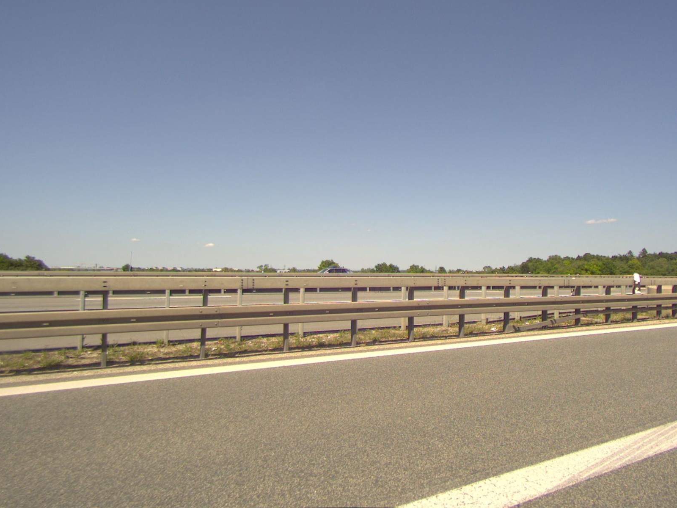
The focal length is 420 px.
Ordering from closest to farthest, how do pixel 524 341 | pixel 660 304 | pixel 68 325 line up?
1. pixel 68 325
2. pixel 524 341
3. pixel 660 304

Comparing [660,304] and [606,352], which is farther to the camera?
[660,304]

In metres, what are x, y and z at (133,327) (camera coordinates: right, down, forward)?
(-2.83, 0.98, 5.87)

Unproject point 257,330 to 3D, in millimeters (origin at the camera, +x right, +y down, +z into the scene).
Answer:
(-1899, 1733, 9850)

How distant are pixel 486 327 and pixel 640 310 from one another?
297 inches

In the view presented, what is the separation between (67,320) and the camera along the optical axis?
5.63m

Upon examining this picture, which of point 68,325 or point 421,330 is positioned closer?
point 68,325

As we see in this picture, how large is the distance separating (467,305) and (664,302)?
27.8 feet

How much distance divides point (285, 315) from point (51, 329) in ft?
10.3

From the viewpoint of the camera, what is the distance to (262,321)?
6762mm

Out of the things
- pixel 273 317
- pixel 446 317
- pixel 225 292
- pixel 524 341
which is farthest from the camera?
pixel 446 317

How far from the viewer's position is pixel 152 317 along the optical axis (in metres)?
6.10

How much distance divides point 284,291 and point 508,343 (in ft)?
13.5

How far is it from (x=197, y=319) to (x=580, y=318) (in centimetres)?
1047

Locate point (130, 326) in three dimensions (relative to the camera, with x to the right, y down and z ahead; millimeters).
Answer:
(-2866, 958, 5847)

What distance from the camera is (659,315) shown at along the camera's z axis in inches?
469

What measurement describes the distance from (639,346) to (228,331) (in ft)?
27.5

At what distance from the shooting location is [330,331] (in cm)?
936

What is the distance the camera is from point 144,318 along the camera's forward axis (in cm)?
603

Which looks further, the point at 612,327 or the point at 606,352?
the point at 612,327

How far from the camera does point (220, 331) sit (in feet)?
32.3

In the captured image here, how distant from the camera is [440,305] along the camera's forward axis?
833 cm

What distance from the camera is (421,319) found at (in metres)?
11.9
